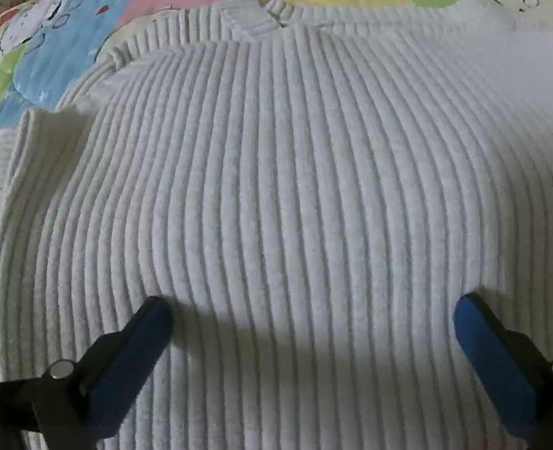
| 3D dist point x=223, y=282 to point x=232, y=223 (millimetres) | 19 |
| camera range to point x=70, y=334 (millimetres) | 102 |
| estimated depth of point x=223, y=282 (millimetres) | 105 |
| point x=457, y=399 z-depth (millimetres) | 88 |
| point x=75, y=273 or point x=190, y=112 nearer camera | point x=75, y=273 |
| camera depth of point x=232, y=223 (millimetres) | 109 |
| point x=465, y=98 camera distance (millimetres) | 125 |
